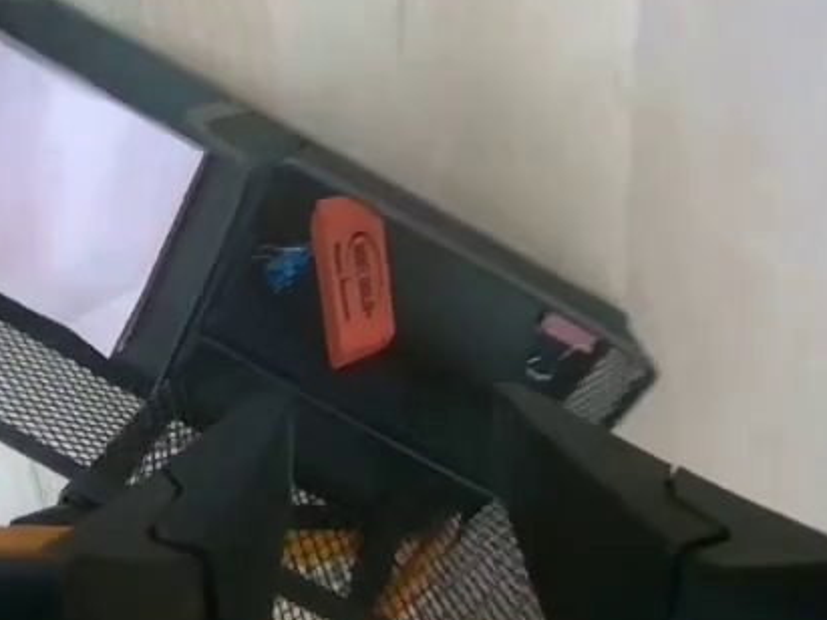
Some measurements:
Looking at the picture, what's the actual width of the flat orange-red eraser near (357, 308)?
0.8in.
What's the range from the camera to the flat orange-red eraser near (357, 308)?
7.1in.
